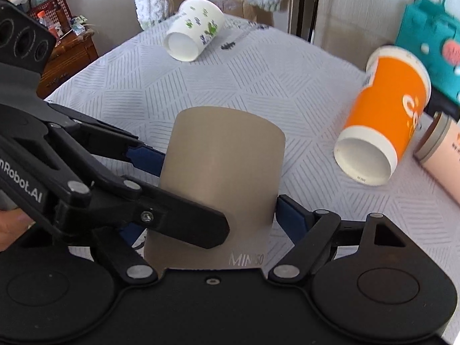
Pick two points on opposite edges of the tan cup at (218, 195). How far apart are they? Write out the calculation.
Real size ≈ 5.9 cm
Edges: (159, 185), (275, 206)
Size in the image = √((275 − 159)² + (206 − 185)²) = 118 px
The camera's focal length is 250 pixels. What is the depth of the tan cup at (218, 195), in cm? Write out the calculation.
Distance from the camera = focal length × real size / size in the image = 250 × 5.9 / 118 = 12.5 cm
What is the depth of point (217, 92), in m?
0.278
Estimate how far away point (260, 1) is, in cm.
88.9
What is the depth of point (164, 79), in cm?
30.3
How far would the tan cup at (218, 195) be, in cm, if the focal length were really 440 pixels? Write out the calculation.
Distance from the camera = focal length × real size / size in the image = 440 × 5.9 / 118 = 22.0 cm
